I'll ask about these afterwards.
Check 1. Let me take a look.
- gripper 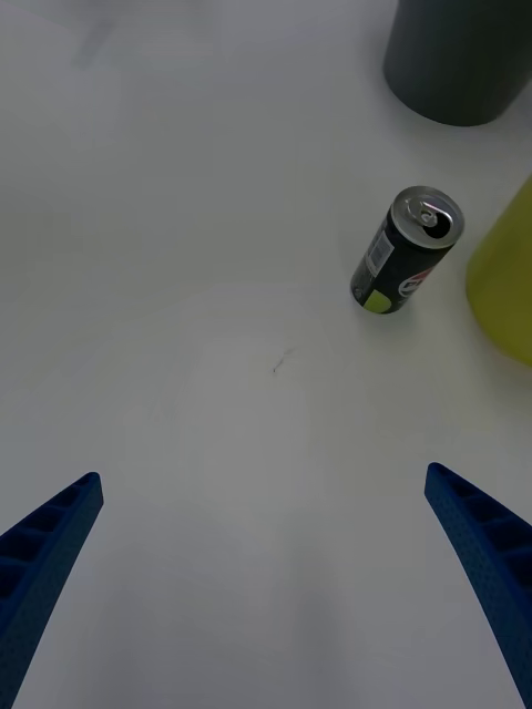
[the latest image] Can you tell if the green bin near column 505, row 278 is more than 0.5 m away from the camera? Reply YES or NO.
NO

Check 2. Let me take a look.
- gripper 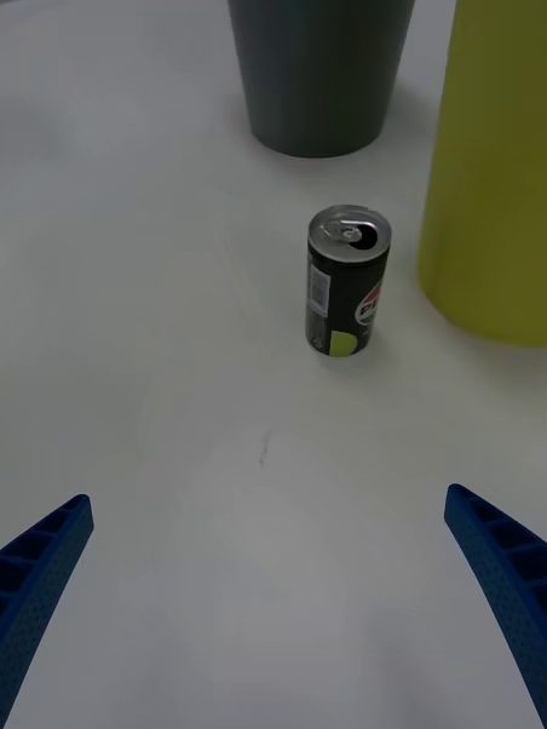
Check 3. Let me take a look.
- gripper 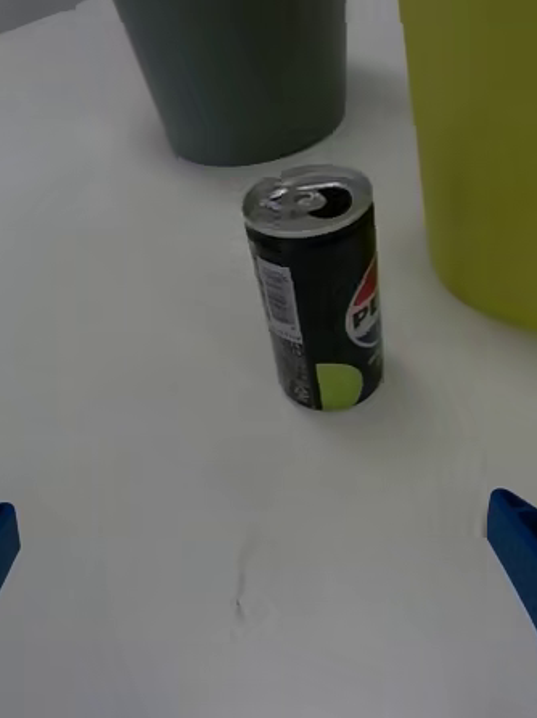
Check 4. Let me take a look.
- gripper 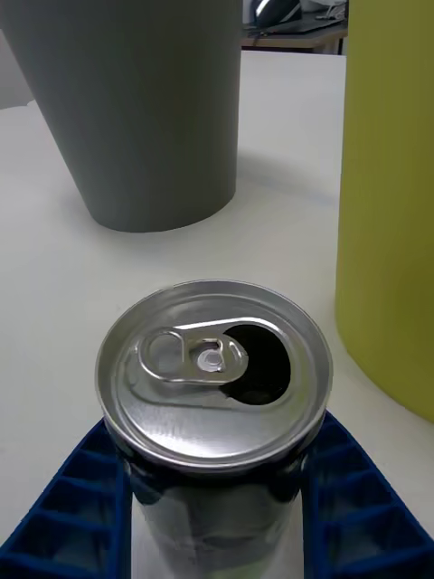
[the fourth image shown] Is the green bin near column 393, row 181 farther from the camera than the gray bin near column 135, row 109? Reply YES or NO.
NO

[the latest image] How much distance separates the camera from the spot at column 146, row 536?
approximately 0.143 m

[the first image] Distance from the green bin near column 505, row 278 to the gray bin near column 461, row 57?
approximately 0.237 m

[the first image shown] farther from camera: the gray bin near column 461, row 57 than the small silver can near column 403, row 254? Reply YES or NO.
YES

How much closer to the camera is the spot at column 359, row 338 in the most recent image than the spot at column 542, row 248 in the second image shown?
0.101 m

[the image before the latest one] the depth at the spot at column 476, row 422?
approximately 0.287 m

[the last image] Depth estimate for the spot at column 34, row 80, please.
approximately 0.255 m

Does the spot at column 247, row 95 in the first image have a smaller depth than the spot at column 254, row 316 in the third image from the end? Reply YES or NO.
NO

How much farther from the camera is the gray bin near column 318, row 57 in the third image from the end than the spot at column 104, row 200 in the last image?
0.113 m

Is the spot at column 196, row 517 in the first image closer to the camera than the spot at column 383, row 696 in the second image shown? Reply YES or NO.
NO

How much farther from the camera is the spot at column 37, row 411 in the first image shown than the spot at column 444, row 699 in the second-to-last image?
0.101 m

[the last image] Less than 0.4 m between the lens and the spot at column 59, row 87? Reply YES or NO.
YES

